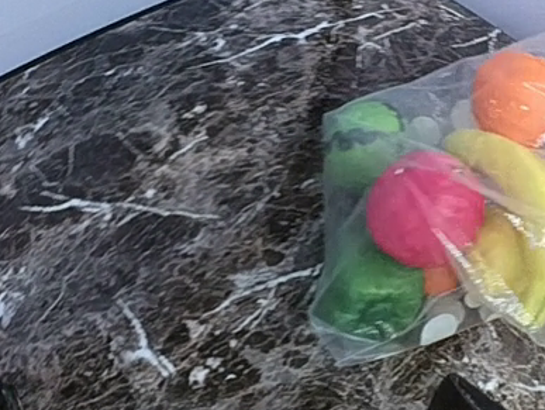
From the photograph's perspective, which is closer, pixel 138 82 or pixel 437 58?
pixel 138 82

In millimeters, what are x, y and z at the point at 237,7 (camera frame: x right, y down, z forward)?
(-41, -245, 567)

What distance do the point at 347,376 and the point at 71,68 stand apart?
16.04 inches

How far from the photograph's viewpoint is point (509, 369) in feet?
1.14

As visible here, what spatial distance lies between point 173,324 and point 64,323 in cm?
8.2

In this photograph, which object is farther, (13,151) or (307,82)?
(307,82)

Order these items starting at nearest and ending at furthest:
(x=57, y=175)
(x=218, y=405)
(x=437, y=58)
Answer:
(x=218, y=405), (x=57, y=175), (x=437, y=58)

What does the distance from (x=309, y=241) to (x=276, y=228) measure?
0.03 m

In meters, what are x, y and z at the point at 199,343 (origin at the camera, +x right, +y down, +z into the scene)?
(-0.051, 0.100, 0.336)

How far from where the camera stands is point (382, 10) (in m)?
0.60

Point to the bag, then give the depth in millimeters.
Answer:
[483,210], 269 millimeters

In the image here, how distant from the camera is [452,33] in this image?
1.968ft

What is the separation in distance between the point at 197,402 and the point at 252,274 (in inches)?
4.26

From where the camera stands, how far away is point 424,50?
0.57 metres

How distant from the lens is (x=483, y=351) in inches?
13.98

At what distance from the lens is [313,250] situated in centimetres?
39.0

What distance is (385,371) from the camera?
13.39 inches

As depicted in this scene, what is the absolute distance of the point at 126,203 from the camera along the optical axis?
392 mm
